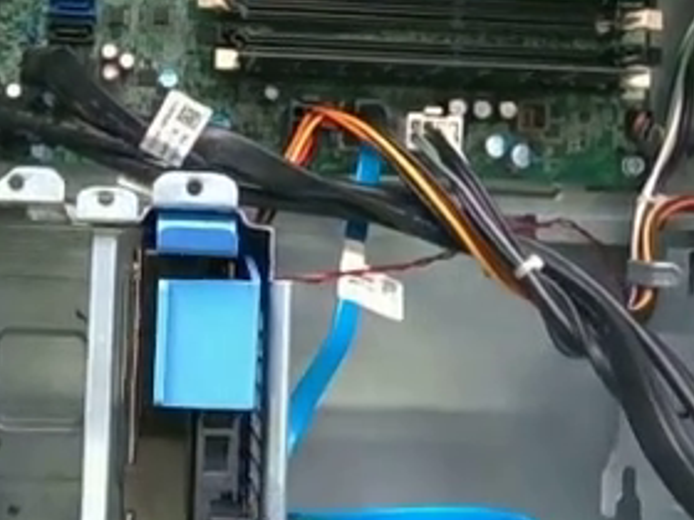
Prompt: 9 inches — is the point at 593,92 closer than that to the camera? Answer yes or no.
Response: No.

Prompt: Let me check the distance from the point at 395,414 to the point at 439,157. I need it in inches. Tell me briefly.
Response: Approximately 4.2 inches.

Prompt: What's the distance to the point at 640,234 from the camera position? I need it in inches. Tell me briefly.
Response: About 13.9 inches.

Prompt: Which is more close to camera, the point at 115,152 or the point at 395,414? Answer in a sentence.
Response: That would be the point at 115,152.

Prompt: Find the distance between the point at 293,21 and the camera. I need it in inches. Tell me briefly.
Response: 13.1 inches.

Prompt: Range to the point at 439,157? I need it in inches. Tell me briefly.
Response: 12.4 inches.

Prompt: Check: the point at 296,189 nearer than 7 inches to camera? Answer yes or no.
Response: No.

